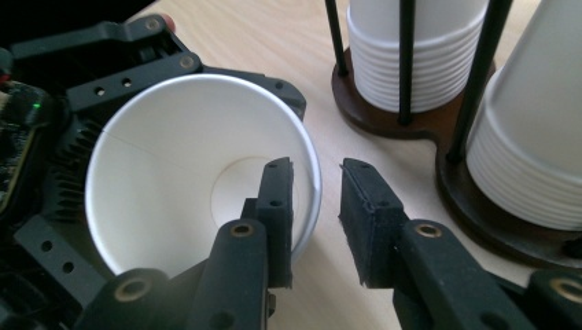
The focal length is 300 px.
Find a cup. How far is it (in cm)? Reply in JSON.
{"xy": [191, 140], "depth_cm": 12.9}
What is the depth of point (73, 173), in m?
0.109
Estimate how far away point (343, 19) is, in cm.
27.4
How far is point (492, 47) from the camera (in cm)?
10.3
